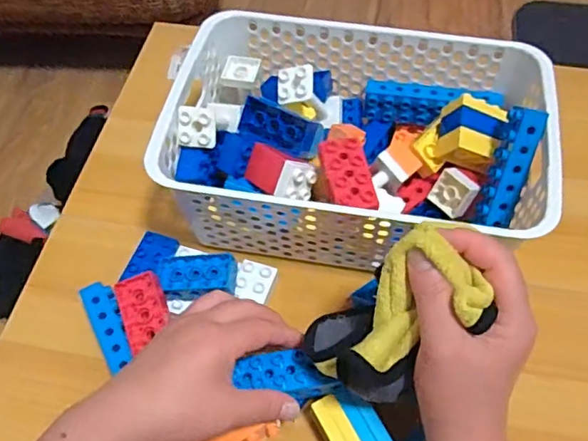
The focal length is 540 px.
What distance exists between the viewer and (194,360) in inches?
13.17

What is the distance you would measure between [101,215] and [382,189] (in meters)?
0.290

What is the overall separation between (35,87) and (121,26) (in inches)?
11.40

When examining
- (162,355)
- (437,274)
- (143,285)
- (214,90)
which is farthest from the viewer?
(214,90)

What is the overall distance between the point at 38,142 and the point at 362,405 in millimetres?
1119

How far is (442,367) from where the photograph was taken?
29.7 centimetres

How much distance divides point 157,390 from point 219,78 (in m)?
0.309

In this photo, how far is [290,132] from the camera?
1.506 feet

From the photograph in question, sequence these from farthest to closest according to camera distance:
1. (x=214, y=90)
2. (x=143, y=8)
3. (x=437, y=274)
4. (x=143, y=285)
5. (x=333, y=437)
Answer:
(x=143, y=8)
(x=214, y=90)
(x=143, y=285)
(x=333, y=437)
(x=437, y=274)

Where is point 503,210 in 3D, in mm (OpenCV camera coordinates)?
(176, -8, 449)

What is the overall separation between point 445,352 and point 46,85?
1.324 meters

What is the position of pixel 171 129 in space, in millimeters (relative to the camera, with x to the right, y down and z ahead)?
(-99, -73, 448)

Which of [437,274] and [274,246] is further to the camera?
[274,246]

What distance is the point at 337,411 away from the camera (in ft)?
1.258

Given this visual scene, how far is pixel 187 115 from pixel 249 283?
148 millimetres

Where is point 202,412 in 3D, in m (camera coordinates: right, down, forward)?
(-0.057, 0.119, 0.329)

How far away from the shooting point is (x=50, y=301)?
0.499 m

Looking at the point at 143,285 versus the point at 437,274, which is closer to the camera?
the point at 437,274

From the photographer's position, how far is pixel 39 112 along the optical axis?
130.6 cm

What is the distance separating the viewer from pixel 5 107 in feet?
4.312

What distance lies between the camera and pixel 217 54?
20.51 inches

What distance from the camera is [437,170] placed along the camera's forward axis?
0.490 metres

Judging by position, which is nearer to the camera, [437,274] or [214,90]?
[437,274]
